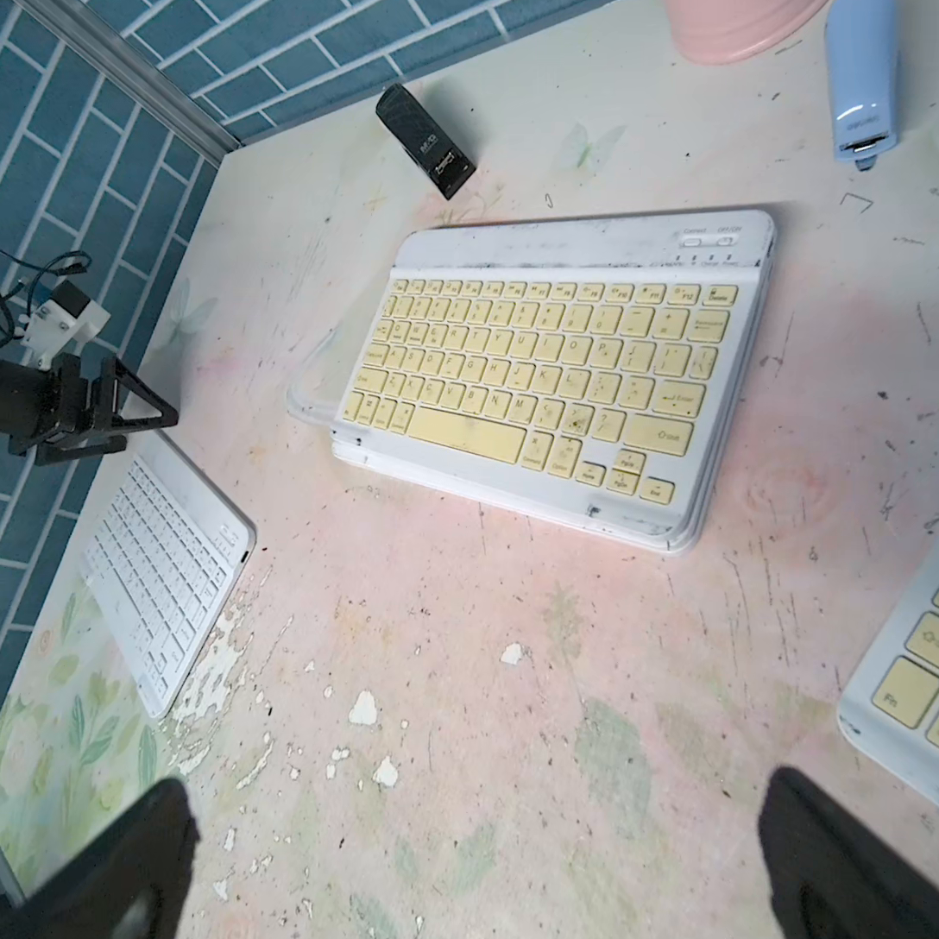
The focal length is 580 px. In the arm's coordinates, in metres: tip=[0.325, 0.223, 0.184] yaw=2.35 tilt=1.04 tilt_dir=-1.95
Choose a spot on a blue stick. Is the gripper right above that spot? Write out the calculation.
Blue stick: pixel (864, 62)
Going straight down, the gripper lands at: (721, 781)
Gap right in the picture ≈ 0.112 m
Gap up in the picture ≈ 0.252 m
Picture right, in the arm's axes = (cos(yaw), sin(yaw)) = (cos(2.35), sin(2.35)) = (-0.703, 0.711)
Picture up, in the arm's axes = (-sin(yaw), cos(yaw)) = (-0.711, -0.703)
Move = gap right × picture right + gap up × picture up = 0.112 × (-0.703, 0.711) + 0.252 × (-0.711, -0.703) = (-0.258, -0.098) m
Goal = tip + move = (0.325, 0.223) + (-0.258, -0.098) = (0.067, 0.125) m
Length of the move = √((-0.258)² + (-0.098)²) = 0.276 m
Lined up (within 0.02 m)? 0.276 ≥ 0.02, so no
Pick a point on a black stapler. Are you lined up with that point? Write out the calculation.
Black stapler: pixel (425, 139)
Going straight down, the gripper lands at: (721, 781)
Gap right in the picture ≈ -0.121 m
Gap up in the picture ≈ 0.380 m
Picture right, in the arm's axes = (cos(yaw), sin(yaw)) = (cos(2.35), sin(2.35)) = (-0.703, 0.711)
Picture up, in the arm's axes = (-sin(yaw), cos(yaw)) = (-0.711, -0.703)
Move = gap right × picture right + gap up × picture up = -0.121 × (-0.703, 0.711) + 0.380 × (-0.711, -0.703) = (-0.185, -0.353) m
Goal = tip + move = (0.325, 0.223) + (-0.185, -0.353) = (0.140, -0.130) m
Length of the move = √((-0.185)² + (-0.353)²) = 0.399 m
Lined up (within 0.02 m)? 0.399 ≥ 0.02, so no
